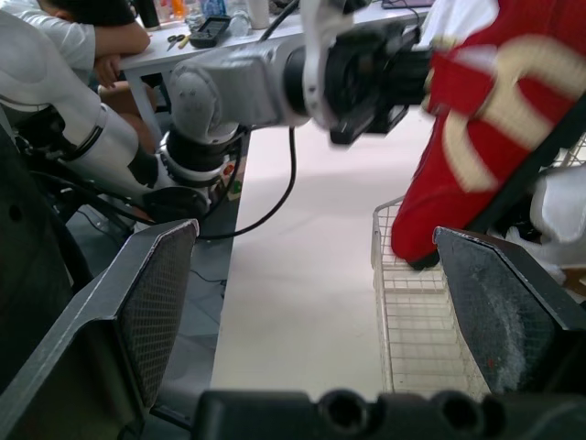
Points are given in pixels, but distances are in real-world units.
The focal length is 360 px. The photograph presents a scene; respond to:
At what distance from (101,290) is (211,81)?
234 millimetres

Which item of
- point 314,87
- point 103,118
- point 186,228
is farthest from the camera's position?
point 103,118

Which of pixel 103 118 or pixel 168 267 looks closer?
pixel 168 267

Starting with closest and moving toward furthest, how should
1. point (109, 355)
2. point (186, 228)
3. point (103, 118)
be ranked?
point (109, 355) < point (186, 228) < point (103, 118)

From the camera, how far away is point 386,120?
235mm

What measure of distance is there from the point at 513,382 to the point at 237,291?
332 millimetres

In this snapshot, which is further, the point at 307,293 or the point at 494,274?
the point at 307,293

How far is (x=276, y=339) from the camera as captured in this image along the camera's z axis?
0.34m

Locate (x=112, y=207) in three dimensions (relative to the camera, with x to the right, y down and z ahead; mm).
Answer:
(-188, -13, 367)

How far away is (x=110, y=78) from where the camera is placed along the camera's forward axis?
1067 millimetres

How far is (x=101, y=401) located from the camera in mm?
61

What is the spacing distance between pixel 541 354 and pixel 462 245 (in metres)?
0.03

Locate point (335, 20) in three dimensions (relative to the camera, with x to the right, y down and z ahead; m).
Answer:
(0.024, -0.117, 0.208)

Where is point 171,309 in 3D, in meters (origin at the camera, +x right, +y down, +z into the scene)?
(-0.028, 0.020, 0.080)

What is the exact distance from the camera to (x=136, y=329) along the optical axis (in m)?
0.06

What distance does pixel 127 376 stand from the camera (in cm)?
6.3

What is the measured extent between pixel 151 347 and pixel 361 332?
284mm

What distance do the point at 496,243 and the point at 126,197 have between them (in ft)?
1.15

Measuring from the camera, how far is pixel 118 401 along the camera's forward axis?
0.06 m

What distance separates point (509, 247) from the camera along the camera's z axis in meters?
0.08

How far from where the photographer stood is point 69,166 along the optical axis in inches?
12.17
